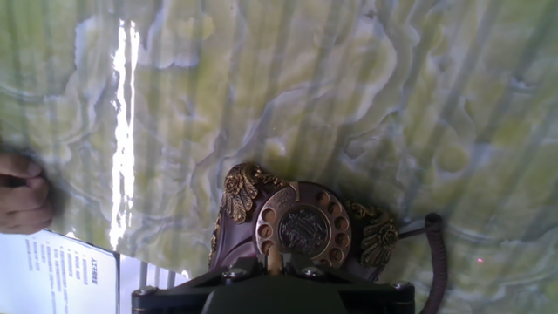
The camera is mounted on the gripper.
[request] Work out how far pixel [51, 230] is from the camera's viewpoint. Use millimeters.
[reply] 534
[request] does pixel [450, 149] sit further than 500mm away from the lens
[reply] No
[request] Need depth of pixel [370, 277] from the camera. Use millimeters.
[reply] 389
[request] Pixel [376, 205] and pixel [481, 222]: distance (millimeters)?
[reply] 102
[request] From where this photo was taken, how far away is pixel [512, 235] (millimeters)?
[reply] 390
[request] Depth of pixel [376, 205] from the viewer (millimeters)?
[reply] 408
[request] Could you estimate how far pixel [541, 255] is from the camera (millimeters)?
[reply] 393
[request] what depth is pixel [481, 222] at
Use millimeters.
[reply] 391
